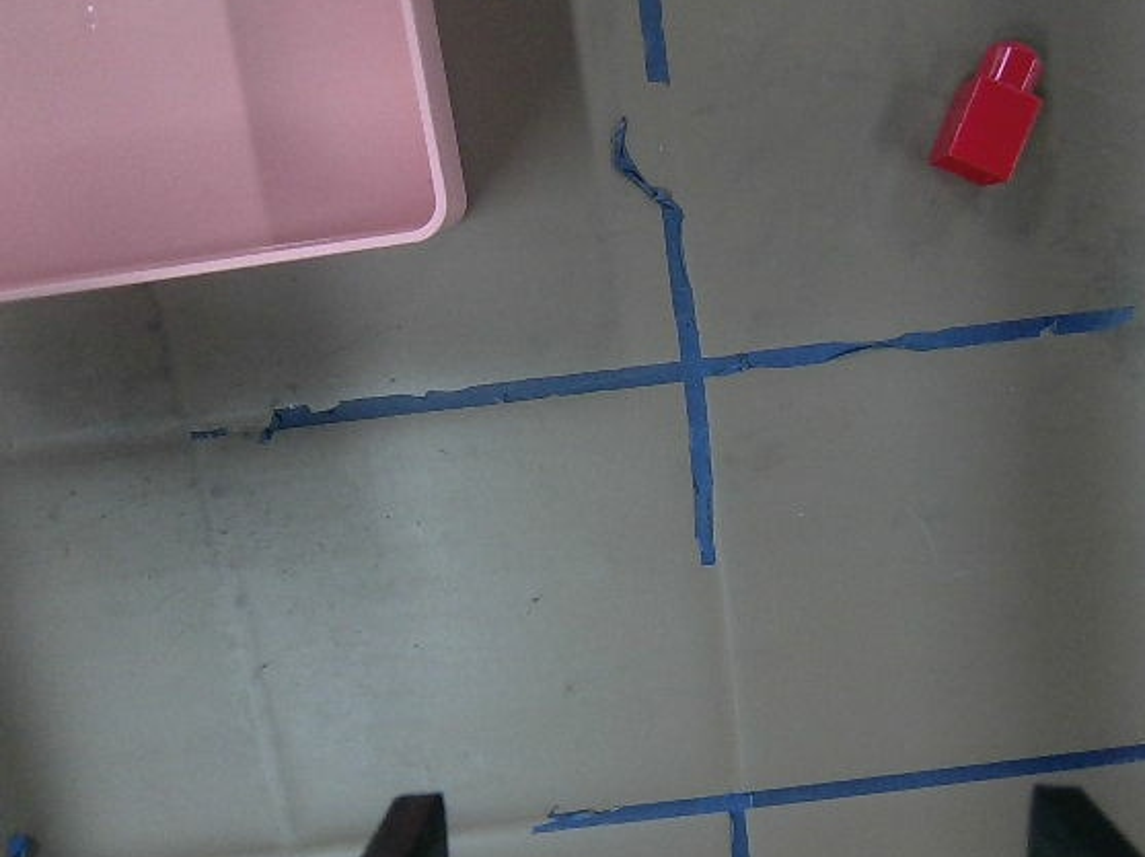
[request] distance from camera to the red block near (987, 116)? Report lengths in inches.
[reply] approximately 16.6 in
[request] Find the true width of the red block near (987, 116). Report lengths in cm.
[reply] approximately 3.8 cm
